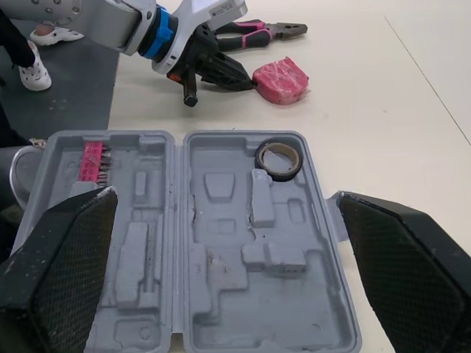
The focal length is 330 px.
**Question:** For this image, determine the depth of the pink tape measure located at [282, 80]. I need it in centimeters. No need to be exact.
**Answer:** 37 cm

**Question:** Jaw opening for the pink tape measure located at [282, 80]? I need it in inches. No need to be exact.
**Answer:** 2 in

